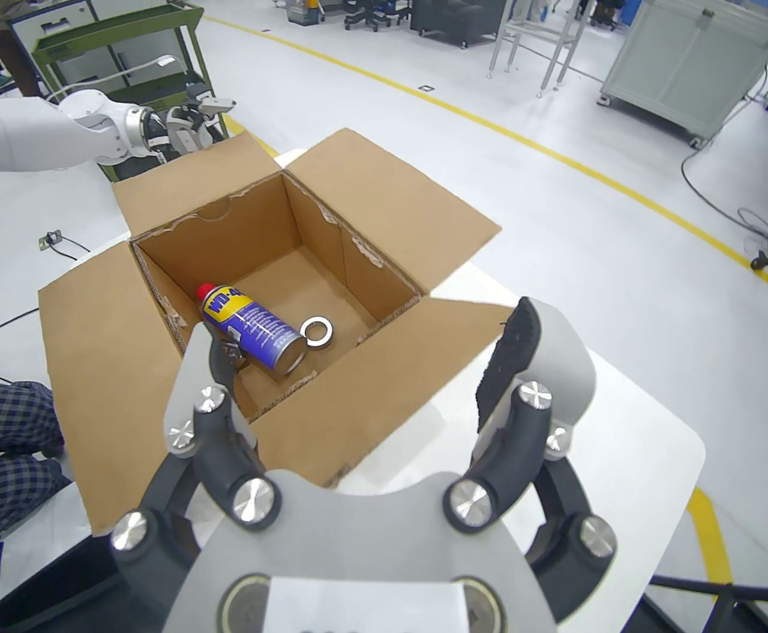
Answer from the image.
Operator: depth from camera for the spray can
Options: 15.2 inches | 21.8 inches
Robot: 15.2 inches
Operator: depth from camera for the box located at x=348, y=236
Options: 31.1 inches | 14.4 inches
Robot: 14.4 inches
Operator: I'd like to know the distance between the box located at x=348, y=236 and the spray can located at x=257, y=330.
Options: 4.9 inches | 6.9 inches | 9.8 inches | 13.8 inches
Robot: 6.9 inches
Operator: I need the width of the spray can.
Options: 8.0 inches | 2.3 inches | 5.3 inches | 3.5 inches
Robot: 2.3 inches
